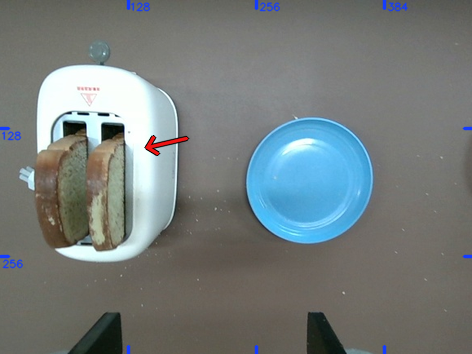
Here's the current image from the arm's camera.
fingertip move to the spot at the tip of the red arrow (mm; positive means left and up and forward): [88, 103, 196]
